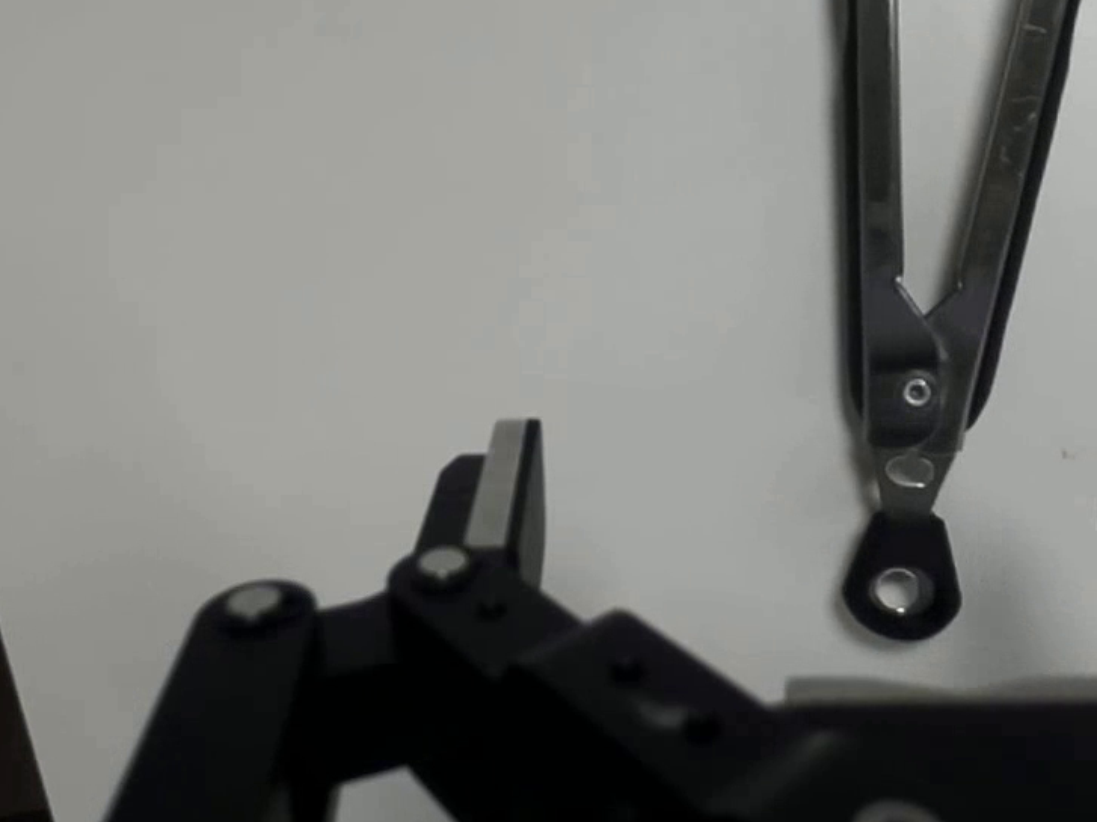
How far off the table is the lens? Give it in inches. 9.3 inches.
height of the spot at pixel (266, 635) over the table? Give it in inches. 5.7 inches.
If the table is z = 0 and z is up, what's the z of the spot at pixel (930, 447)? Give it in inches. 0.8 inches.
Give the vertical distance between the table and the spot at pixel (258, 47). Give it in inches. 0.0 inches.
